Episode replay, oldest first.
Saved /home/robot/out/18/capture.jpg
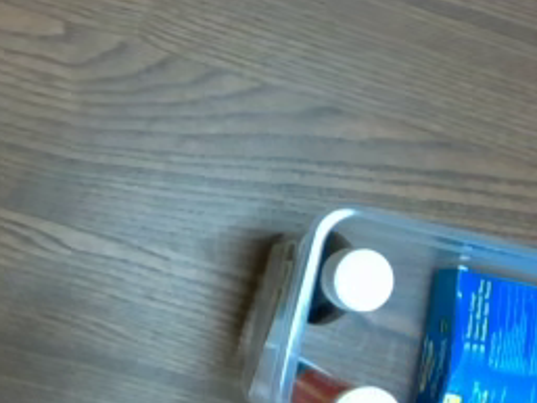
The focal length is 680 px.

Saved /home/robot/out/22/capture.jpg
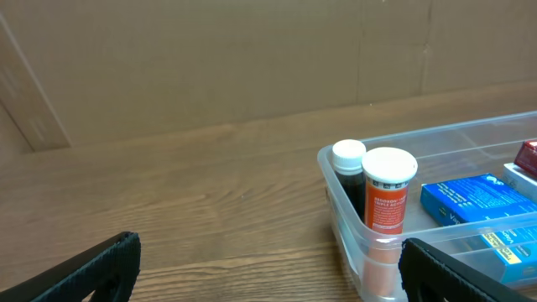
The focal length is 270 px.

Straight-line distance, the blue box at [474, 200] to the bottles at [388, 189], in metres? 0.170 m
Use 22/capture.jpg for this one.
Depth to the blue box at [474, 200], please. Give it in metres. 0.273 m
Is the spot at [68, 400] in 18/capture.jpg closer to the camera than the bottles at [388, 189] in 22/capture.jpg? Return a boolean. false
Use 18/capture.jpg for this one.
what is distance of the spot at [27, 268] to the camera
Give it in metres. 0.389 m
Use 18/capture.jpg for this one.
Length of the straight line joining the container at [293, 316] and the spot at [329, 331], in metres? 0.115 m
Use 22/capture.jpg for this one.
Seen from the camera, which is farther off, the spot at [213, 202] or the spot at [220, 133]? the spot at [220, 133]
